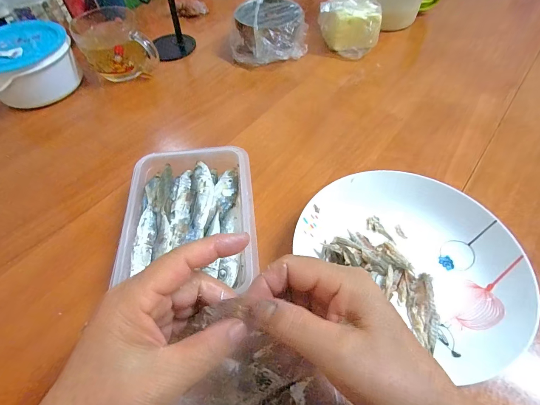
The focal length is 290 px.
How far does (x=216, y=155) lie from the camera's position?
34.5 cm

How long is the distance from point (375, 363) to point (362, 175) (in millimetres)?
219

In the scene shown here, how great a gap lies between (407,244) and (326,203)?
0.096 meters

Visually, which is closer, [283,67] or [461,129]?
[461,129]

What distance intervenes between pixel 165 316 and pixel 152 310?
0.025 meters

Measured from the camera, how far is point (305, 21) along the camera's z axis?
54.9cm

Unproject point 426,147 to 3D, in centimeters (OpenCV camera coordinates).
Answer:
(20.8, -7.2, 39.7)

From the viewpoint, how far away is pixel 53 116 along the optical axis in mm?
463

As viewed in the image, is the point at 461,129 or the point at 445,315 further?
the point at 461,129

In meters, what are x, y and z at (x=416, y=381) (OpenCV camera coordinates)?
(0.074, 0.091, 0.145)

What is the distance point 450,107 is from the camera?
0.446 m

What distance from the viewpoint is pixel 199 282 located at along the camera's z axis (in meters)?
0.185

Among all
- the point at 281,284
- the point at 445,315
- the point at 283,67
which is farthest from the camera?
the point at 283,67

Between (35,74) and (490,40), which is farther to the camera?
(490,40)

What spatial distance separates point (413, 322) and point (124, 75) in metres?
0.554

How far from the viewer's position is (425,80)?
0.498m

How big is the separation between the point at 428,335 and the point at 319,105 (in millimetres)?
340

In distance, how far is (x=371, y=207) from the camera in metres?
0.327

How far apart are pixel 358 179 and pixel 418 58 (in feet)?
1.159

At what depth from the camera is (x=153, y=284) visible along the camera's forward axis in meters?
0.154

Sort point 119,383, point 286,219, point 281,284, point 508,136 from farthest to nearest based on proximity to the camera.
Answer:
point 508,136
point 286,219
point 281,284
point 119,383

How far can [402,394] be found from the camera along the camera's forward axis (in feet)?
0.468

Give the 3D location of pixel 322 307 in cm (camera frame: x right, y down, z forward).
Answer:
(3.2, 6.5, 17.4)
